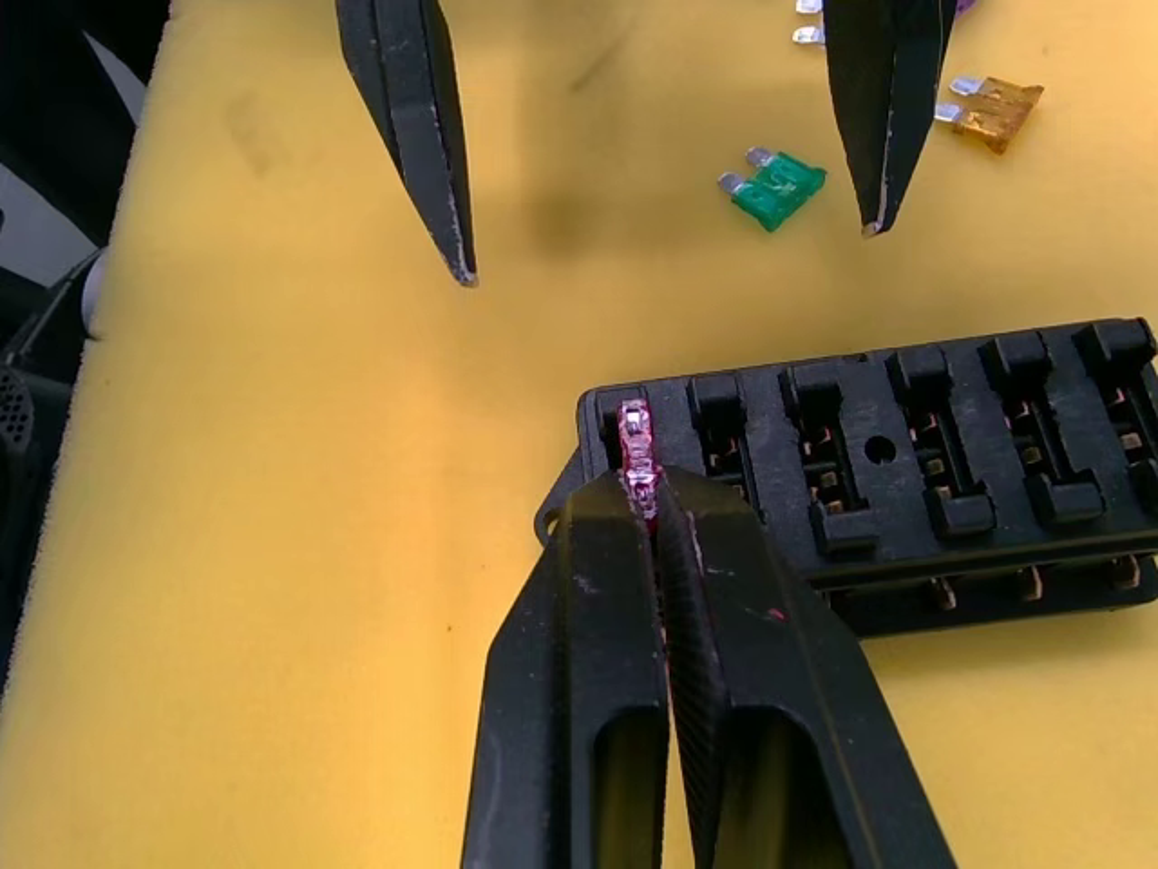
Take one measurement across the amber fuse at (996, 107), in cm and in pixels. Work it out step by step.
Actual size ≈ 1.9 cm
Opposite edges: (950, 83), (1023, 122)
Size in the image = √((1023 − 950)² + (122 − 83)²) = 83 px
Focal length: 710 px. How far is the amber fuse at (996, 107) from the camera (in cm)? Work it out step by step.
Distance from the camera = focal length × actual size / size in the image = 710 × 1.9 / 83 = 16.3 cm
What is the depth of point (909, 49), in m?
0.12
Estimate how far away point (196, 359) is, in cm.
15.6
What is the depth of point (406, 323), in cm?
15.4
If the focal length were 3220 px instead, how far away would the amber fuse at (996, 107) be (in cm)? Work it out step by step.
Distance from the camera = focal length × actual size / size in the image = 3220 × 1.9 / 83 = 73.7 cm
